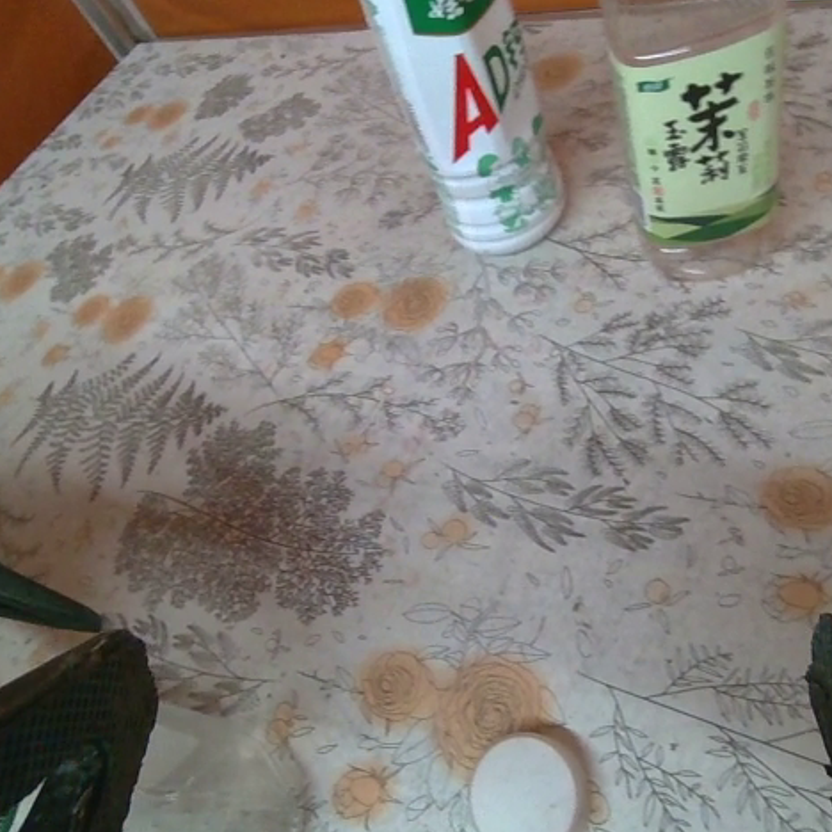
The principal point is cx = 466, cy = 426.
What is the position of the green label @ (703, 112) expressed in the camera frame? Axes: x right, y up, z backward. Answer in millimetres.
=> [86, 114, -251]
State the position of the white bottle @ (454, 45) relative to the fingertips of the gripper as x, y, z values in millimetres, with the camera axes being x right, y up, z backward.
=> [-7, 188, -185]
